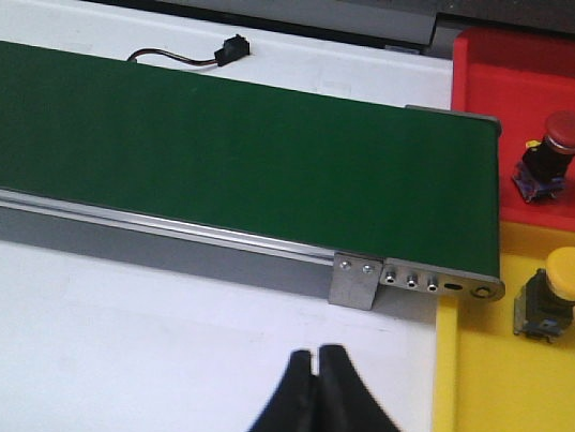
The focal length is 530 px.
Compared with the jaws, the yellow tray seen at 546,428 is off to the right.
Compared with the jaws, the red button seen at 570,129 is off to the right.
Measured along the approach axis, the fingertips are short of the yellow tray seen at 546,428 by 8 in.
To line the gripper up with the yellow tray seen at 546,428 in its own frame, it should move 6 in to the right and 7 in down.
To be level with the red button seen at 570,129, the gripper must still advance 13 in.
